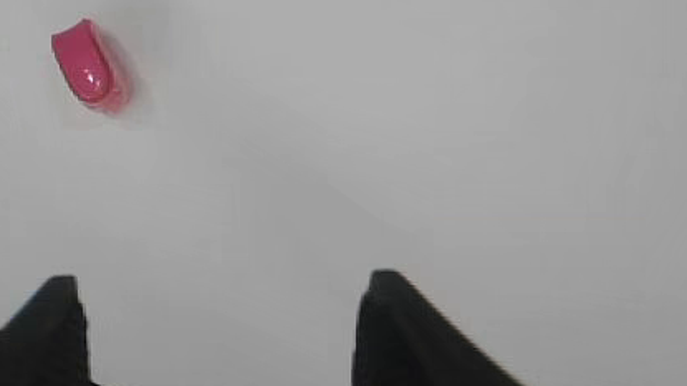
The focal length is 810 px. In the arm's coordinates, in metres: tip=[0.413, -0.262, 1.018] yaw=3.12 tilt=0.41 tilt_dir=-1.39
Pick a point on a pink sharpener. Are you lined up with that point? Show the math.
Pink sharpener: pixel (91, 65)
Spot straight below the gripper: (254, 171)
Gap right in the picture ≈ -0.065 m
Gap up in the picture ≈ 0.046 m
Picture right, in the arm's axes = (cos(yaw), sin(yaw)) = (cos(3.12), sin(3.12)) = (-1.000, 0.022)
Picture up, in the arm's axes = (-sin(yaw), cos(yaw)) = (-0.022, -1.000)
Move = gap right * picture right + gap up * picture up = -0.065 * (-1.000, 0.022) + 0.046 * (-0.022, -1.000) = (0.064, -0.047) m
Target = tip + move = (0.413, -0.262) + (0.064, -0.047) = (0.477, -0.309) m
Distance to move = sqrt(0.064^2 + (-0.047)^2) = 0.079 m
Lined up (within 0.02 m)? 0.079 >= 0.02, so no
